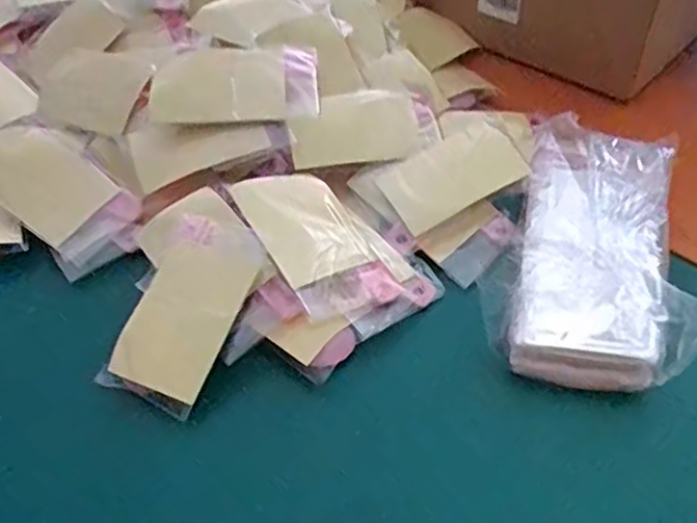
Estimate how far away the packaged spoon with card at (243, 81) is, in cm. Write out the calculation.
Opposite edges: (150, 86), (317, 85)
Real size ≈ 11.6 cm
Apparent size = √((317 - 150)² + (86 - 85)²) = 167 px
Focal length ≈ 660 px
Depth = focal length × real size / apparent size = 660 × 11.6 / 167 = 45.8 cm
